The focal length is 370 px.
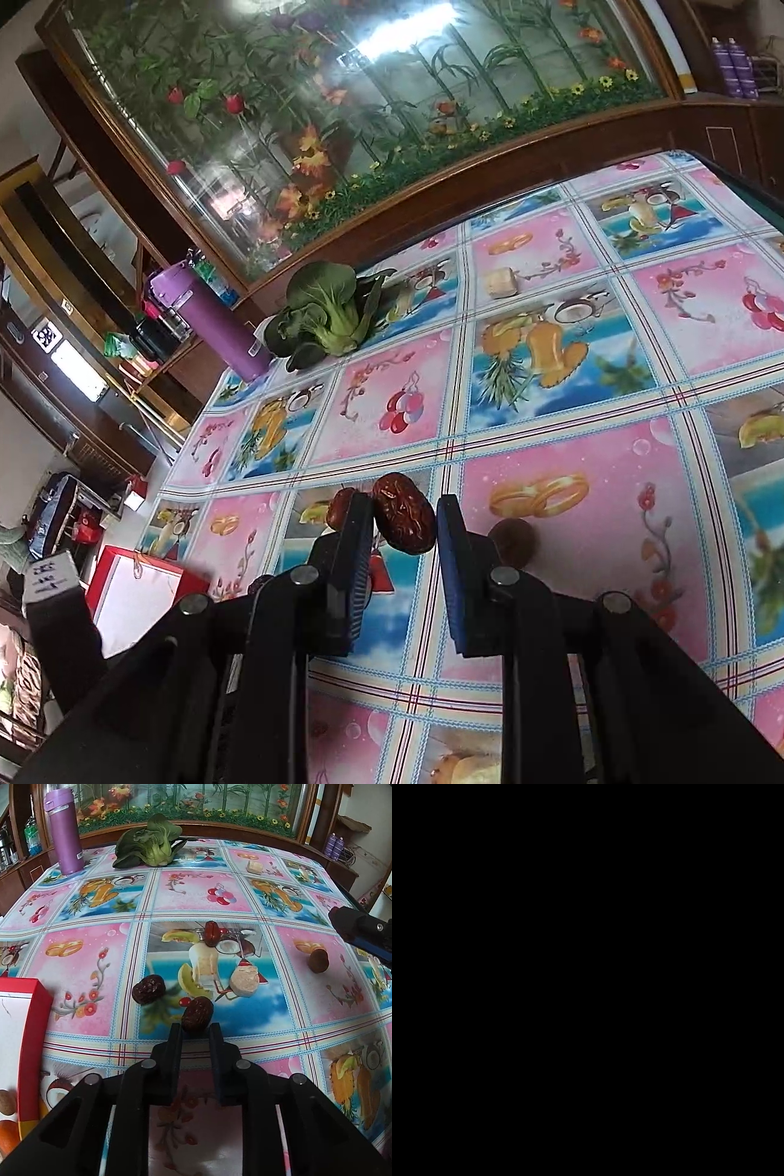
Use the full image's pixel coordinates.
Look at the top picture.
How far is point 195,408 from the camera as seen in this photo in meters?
2.078

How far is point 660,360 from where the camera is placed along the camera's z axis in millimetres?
181

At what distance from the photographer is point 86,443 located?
9.419ft

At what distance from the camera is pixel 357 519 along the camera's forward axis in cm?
10.2

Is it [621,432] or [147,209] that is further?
[147,209]

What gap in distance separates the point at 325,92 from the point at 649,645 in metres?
1.370

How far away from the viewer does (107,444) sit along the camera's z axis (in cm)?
283.2

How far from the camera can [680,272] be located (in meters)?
0.213

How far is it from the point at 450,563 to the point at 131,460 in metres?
3.969

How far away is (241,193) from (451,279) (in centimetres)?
120.6

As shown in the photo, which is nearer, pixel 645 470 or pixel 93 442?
pixel 645 470

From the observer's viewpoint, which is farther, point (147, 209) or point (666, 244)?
point (147, 209)

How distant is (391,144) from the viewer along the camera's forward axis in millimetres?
1040

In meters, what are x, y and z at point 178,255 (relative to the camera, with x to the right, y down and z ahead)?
(-0.954, -0.615, 1.387)

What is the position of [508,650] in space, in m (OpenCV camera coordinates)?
(0.023, 0.051, 0.057)

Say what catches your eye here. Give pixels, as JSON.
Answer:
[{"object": "glass-fronted plant display", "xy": [348, 109]}]

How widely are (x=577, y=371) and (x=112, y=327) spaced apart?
231.5 cm

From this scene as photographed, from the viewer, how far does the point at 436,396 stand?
0.276 m
